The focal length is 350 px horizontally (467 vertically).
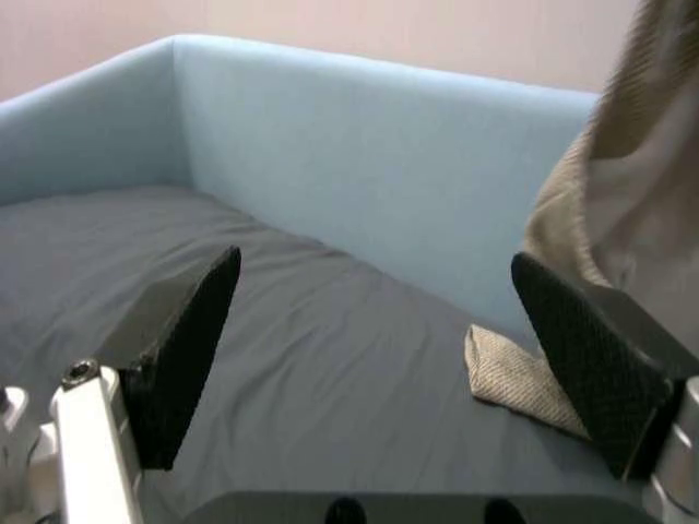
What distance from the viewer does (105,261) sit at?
2.161 ft

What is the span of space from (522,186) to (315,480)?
0.584 m

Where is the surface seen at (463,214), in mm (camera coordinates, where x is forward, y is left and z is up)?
(772, -257, 84)

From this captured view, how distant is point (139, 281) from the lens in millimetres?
617

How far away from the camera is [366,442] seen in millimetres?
429

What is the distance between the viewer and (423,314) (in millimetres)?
673

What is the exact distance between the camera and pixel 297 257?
0.781 metres

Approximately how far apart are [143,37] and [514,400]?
4.895 feet

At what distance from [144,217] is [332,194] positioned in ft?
1.496

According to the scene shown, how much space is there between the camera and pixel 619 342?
0.082 meters

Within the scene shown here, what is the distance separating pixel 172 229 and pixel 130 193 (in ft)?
0.975

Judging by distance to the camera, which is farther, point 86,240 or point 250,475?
point 86,240

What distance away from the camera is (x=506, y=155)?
0.713 m

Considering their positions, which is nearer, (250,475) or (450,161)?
(250,475)

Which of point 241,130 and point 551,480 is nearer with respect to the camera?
point 551,480

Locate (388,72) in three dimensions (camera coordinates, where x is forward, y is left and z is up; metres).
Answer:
(0.806, -0.096, 0.330)

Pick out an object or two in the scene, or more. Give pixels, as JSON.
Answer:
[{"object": "garment", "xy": [611, 195]}]

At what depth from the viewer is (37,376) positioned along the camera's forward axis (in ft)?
1.587
